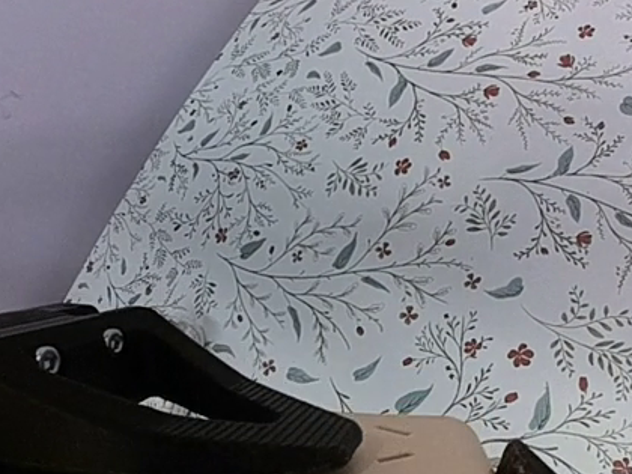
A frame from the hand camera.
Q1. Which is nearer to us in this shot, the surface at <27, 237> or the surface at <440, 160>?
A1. the surface at <440, 160>

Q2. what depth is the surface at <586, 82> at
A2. 0.373 m

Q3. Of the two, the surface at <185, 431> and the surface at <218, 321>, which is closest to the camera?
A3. the surface at <185, 431>

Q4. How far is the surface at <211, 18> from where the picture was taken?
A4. 0.737 m

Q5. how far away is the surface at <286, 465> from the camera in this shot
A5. 0.082 m

